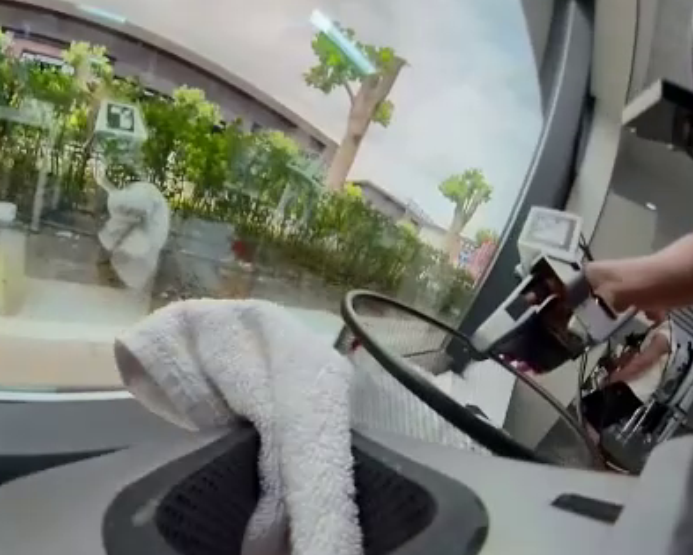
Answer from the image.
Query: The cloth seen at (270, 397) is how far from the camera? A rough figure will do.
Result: 3 inches
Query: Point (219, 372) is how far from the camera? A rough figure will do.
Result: 3 inches
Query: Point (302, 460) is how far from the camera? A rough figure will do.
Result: 3 inches
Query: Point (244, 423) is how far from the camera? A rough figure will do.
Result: 3 inches
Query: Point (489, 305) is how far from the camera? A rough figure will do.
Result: 40 inches
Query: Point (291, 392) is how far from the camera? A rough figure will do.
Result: 3 inches
